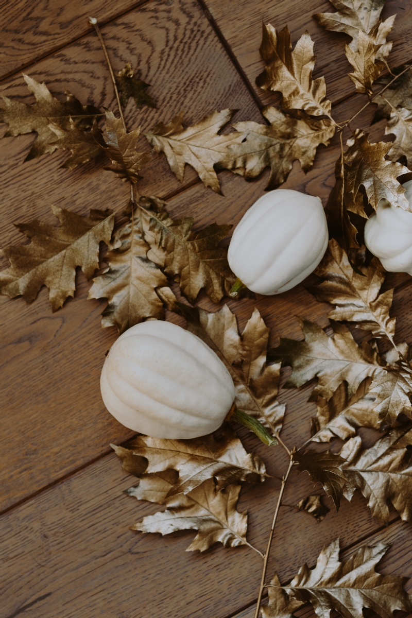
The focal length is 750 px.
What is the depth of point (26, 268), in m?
0.64
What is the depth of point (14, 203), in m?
0.66
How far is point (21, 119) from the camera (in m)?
0.65
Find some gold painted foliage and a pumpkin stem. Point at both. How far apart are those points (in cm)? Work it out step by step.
Gold painted foliage: pixel (292, 71), depth: about 63.5 cm
Pumpkin stem: pixel (251, 424), depth: about 62.9 cm
Difference across the image: about 30.0 cm
Depth difference = 63.5 - 62.9 = 0.6 cm
Total distance = sqrt(difference across the image^2 + depth difference^2) = sqrt(30.0^2 + 0.6^2) = 30.0 cm
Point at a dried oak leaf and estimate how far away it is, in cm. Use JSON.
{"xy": [201, 459], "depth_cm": 63.8}
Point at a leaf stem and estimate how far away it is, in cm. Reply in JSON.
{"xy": [107, 61], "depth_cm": 65.2}
